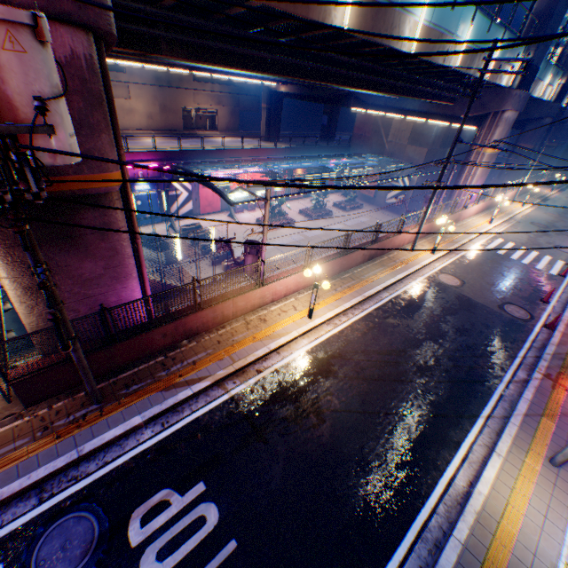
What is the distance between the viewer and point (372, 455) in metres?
7.36

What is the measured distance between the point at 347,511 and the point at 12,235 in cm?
989

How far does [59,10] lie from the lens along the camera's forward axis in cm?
534

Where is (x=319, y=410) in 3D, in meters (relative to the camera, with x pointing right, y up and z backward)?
(1.02, -3.67, -8.25)

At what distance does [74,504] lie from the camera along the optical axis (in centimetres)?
589

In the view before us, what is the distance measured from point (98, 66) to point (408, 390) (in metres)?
11.9

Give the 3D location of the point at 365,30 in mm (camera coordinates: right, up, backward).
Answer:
(3143, 9807, -10992)

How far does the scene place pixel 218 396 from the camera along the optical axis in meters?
8.27

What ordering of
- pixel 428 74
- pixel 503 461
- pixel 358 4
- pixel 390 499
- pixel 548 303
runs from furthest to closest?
pixel 428 74, pixel 548 303, pixel 503 461, pixel 390 499, pixel 358 4

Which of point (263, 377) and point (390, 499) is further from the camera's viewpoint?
point (263, 377)

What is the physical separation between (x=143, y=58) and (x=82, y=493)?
1765cm

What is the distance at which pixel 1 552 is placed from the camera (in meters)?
5.21

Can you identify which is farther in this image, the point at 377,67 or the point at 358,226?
the point at 358,226

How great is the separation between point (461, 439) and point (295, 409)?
472 cm

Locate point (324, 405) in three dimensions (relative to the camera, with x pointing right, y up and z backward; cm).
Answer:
(120, -359, -841)

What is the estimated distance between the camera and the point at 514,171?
34.1 meters

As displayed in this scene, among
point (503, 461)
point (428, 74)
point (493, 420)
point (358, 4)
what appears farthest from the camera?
point (428, 74)

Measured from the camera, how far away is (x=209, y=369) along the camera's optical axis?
28.7ft

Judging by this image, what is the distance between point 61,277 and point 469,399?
12697mm

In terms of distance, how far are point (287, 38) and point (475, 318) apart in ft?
48.0

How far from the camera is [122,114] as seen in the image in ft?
133

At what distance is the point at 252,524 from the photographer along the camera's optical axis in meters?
5.95

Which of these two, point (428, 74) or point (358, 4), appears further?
point (428, 74)
